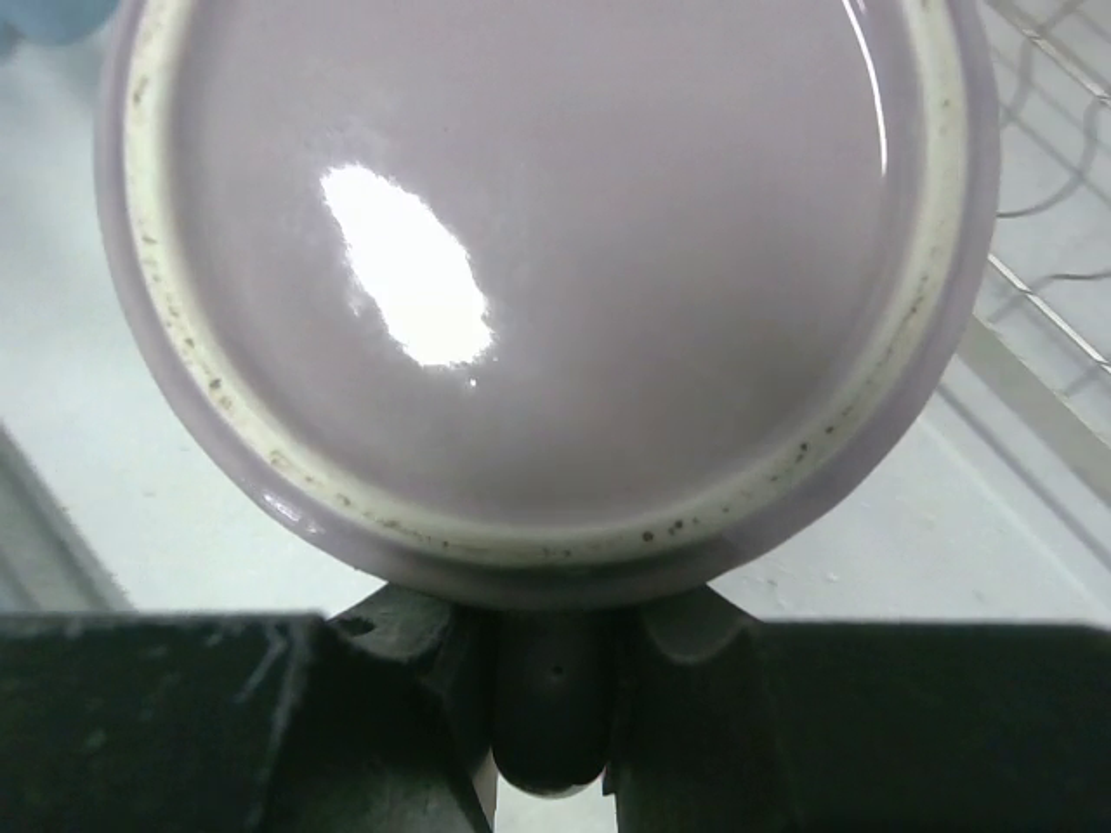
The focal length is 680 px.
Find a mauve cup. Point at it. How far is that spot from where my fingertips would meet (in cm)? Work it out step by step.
Where the fingertips would meet: at (551, 501), depth ≈ 14.9 cm
Mauve cup: at (545, 302), depth ≈ 7.9 cm
Forward = object depth − fingertip depth = 7.9 − 14.9 = -7.0 cm
Right of the fingertips ≈ 0.0 cm
Down from the fingertips ≈ -3.1 cm
Distance = √(forward² + right² + down²) = √((-7.0)² + 0.0² + (-3.1)²) = 7.7 cm
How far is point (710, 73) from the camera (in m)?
0.078
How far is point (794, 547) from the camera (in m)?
0.304
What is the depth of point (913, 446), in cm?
30.5
